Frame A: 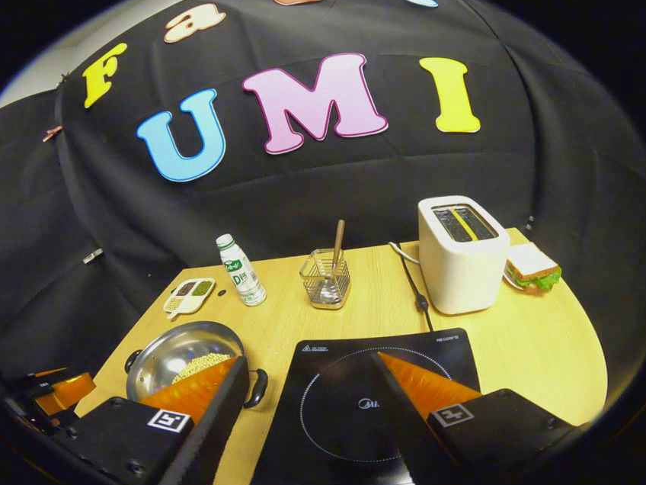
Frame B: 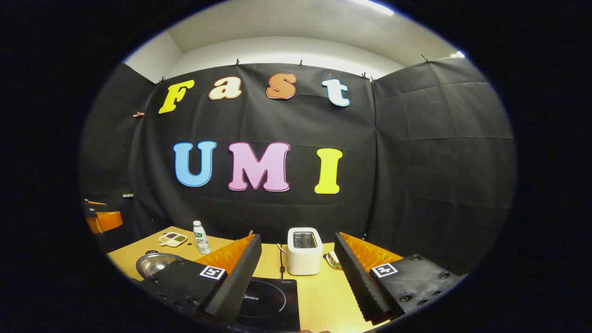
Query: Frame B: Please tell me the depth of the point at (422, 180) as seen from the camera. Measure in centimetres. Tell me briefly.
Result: About 61.4 cm from the camera.
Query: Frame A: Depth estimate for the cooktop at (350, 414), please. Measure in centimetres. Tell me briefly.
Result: Estimated at 22.9 cm.
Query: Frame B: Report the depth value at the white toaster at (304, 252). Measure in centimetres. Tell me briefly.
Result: Somewhere near 41.8 cm.
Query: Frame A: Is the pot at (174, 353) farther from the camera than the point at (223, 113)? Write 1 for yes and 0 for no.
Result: 0
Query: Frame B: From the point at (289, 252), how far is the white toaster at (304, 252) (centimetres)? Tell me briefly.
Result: I get 5.5 cm.
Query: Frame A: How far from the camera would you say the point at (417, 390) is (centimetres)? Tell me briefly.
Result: About 9.4 cm.
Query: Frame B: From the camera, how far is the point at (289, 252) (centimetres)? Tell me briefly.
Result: That's 43.4 cm.
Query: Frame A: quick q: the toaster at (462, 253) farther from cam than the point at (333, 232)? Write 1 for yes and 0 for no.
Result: 0
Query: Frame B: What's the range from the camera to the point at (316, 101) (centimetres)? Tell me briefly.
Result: Depth: 90.4 cm.
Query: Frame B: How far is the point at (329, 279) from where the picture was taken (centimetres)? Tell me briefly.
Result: I'd say 39.4 cm.
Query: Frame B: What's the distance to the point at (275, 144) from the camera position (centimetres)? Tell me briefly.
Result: Somewhere near 84.9 cm.
